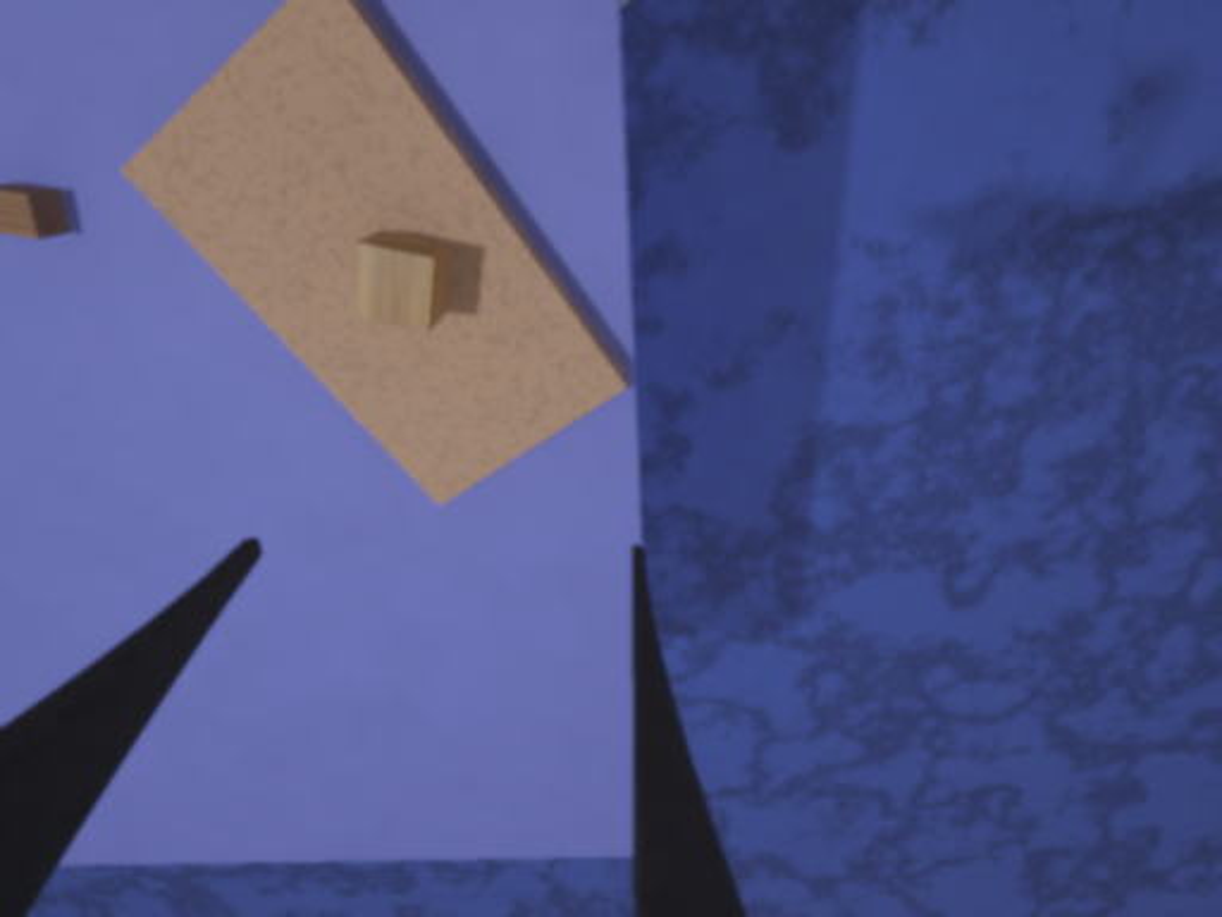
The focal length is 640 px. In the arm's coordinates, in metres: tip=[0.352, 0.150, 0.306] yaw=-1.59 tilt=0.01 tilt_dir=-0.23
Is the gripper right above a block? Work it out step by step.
Block: at (32, 211)
Spot straight below the gripper: (552, 288)
Offset right in the picture ≈ -0.286 m
Offset up in the picture ≈ 0.039 m
Picture right, in the arm's axes = (cos(yaw), sin(yaw)) = (cos(-1.59), sin(-1.59)) = (-0.019, -1.000)
Picture up, in the arm's axes = (-sin(yaw), cos(yaw)) = (1.000, -0.019)
Move = offset right × picture right + offset up × picture up = -0.286 × (-0.019, -1.000) + 0.039 × (1.000, -0.019) = (0.044, 0.285) m
Goal = tip + move = (0.352, 0.150) + (0.044, 0.285) = (0.396, 0.435) m
Length of the move = √(0.044² + 0.285²) = 0.288 m
Lined up (within 0.02 m)? 0.288 ≥ 0.02, so no
